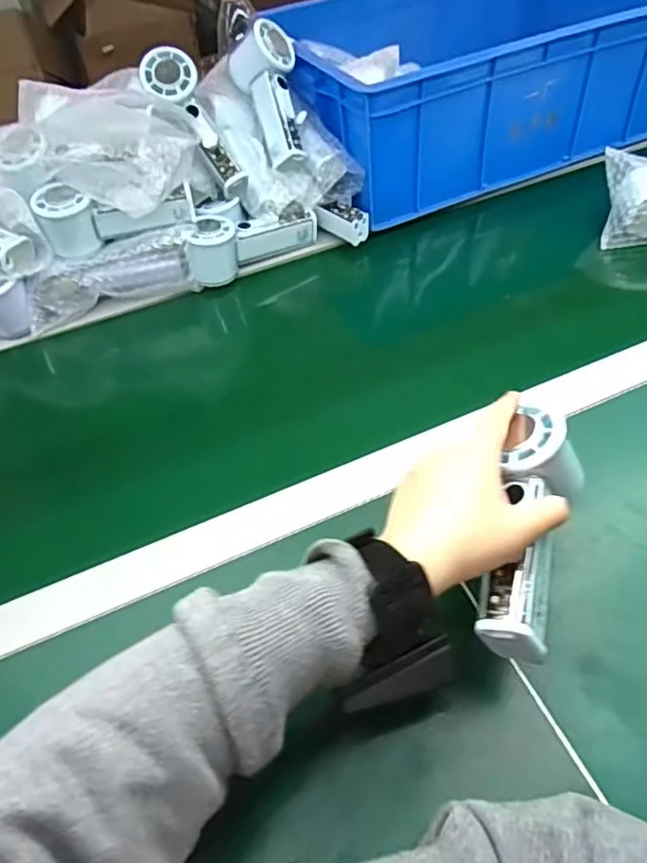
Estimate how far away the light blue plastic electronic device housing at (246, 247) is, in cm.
65.3
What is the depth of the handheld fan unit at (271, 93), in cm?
64.9
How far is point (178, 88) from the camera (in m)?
0.595
